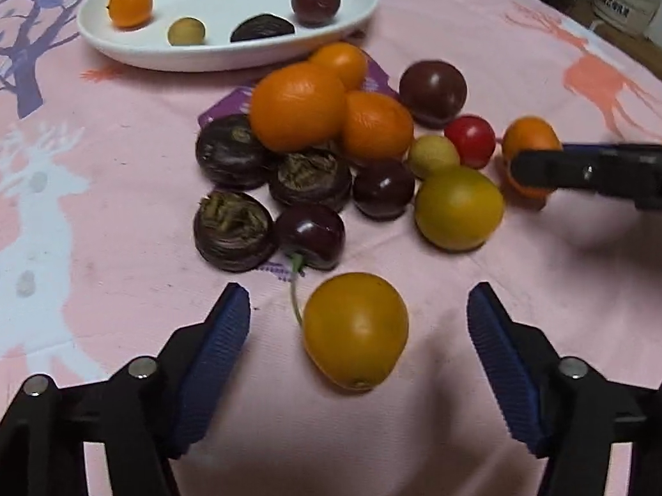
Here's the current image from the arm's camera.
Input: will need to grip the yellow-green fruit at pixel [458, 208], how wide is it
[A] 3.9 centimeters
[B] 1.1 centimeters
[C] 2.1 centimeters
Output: A
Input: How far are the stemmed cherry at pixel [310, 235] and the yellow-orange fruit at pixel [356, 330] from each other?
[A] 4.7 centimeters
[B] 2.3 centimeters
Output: A
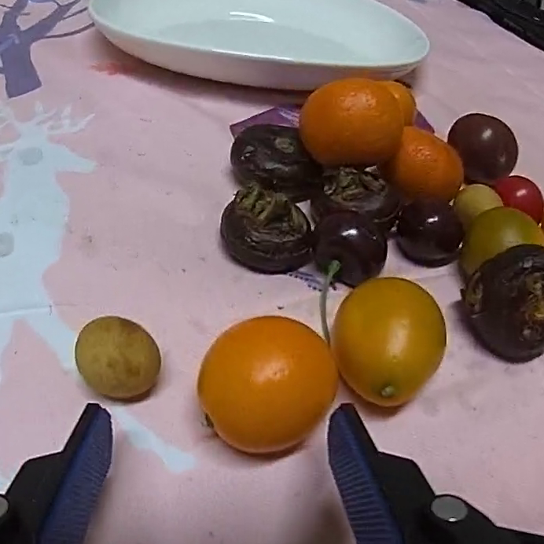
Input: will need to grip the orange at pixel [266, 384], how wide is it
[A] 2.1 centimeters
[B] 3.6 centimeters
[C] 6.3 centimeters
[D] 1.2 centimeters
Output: B
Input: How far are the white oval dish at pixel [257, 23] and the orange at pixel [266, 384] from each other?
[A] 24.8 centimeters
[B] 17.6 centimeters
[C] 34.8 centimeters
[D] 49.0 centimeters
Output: C
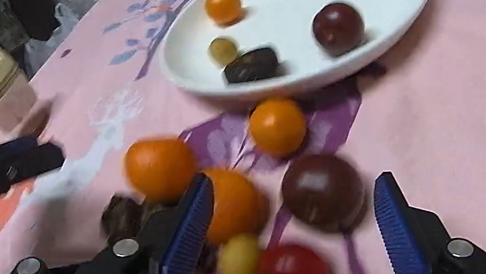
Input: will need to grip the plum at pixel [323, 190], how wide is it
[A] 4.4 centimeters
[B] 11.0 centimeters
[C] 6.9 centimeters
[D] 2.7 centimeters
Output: A
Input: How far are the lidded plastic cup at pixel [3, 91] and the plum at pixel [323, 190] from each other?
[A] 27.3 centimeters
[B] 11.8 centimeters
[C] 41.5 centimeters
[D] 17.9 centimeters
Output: C
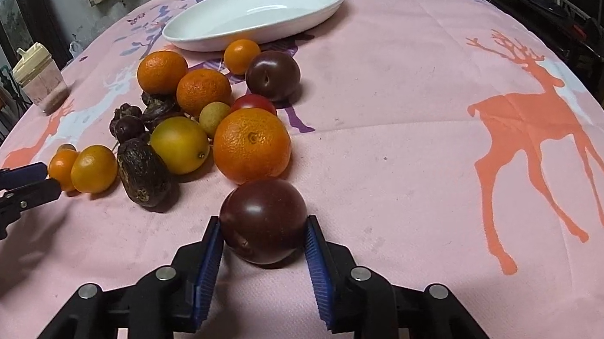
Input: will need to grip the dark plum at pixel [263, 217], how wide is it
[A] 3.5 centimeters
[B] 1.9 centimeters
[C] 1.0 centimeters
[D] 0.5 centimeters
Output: A
